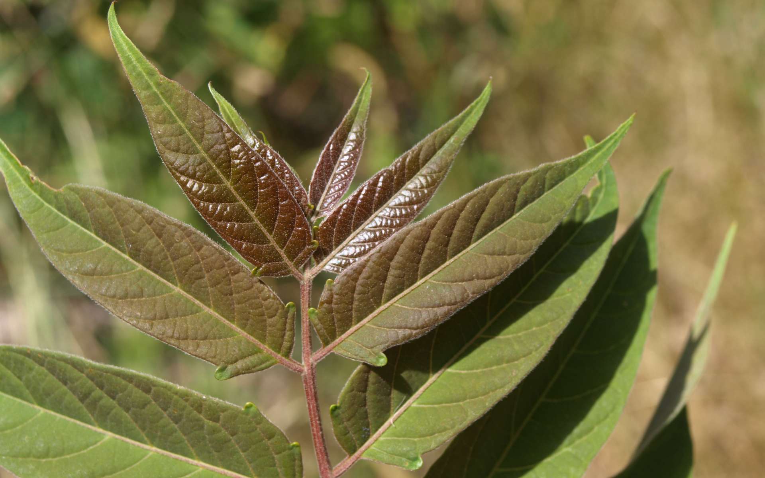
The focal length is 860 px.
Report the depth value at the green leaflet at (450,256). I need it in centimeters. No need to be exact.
Maybe 14 cm.
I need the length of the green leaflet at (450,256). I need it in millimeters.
It's about 62 mm long.
